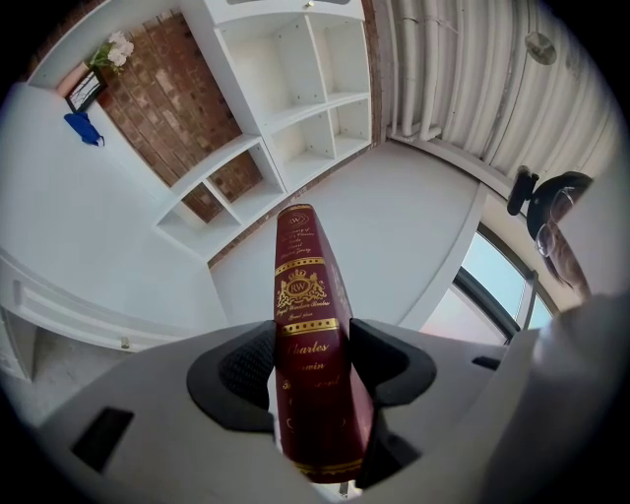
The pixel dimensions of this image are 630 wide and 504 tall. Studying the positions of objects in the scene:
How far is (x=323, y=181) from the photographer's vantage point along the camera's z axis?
1138mm

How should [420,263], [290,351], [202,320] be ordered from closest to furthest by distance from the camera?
[290,351], [202,320], [420,263]

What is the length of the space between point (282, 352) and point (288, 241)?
9.0 cm

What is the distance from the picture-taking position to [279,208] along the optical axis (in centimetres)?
104.8

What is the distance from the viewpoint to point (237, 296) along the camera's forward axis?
823 millimetres

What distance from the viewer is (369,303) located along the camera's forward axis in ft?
2.159

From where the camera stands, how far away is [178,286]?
1.145 feet

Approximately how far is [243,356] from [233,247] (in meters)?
1.077

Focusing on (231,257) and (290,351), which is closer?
(290,351)

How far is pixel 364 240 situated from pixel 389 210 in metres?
0.289

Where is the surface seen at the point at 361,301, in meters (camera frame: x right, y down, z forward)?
(0.228, 0.248, 0.672)

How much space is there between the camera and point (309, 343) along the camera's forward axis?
0.093 m

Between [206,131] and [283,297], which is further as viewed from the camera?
[206,131]

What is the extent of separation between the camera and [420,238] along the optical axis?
0.745m

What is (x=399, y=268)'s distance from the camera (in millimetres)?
702

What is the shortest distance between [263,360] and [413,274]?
2.618 ft

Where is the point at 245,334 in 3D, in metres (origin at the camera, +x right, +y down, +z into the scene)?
(-0.042, 0.052, 0.080)

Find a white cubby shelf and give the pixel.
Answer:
[296, 90]
